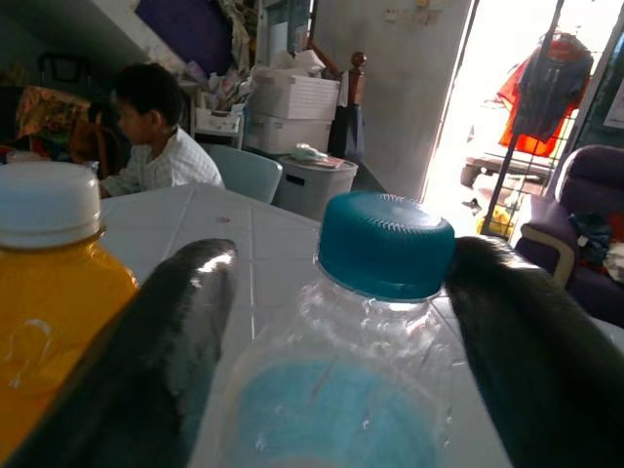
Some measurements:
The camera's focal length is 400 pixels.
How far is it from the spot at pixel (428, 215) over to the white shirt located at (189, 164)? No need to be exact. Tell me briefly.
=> Close to 119 cm.
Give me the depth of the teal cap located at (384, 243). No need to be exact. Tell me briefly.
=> Around 8 cm.
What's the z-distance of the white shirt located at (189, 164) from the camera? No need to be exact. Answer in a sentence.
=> It's roughly 120 cm from the lens.
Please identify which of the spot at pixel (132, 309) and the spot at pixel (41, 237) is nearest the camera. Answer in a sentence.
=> The spot at pixel (132, 309) is in front.
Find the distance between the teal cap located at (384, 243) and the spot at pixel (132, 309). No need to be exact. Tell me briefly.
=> roughly 5 cm
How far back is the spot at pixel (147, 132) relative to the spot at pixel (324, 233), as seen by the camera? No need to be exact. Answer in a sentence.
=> My estimate is 109 cm.
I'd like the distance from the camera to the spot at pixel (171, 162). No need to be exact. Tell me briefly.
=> Looks like 117 cm.
